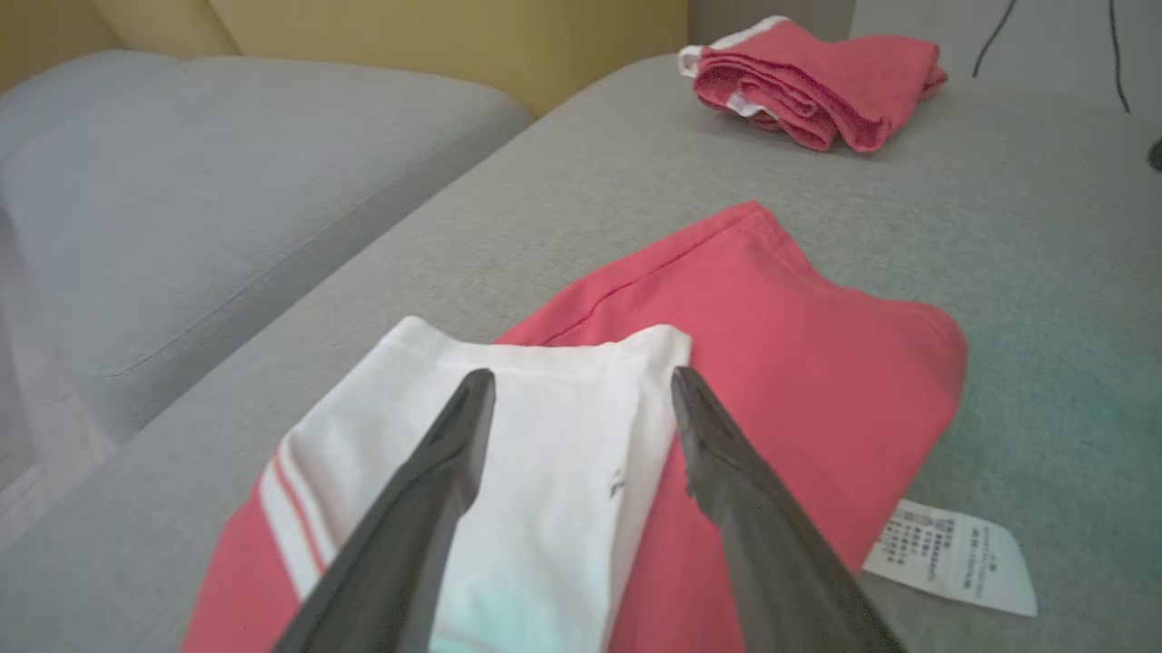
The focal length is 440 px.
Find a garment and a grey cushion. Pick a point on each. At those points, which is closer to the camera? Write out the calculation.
Garment: at (812, 89), depth ≈ 26.3 cm
Grey cushion: at (994, 223), depth ≈ 22.8 cm
Compare the depths: 22.8 < 26.3
Answer: grey cushion
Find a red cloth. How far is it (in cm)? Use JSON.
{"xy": [829, 364], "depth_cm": 14.8}
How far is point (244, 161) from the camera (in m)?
0.470
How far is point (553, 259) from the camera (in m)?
0.246
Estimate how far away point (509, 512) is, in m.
0.132
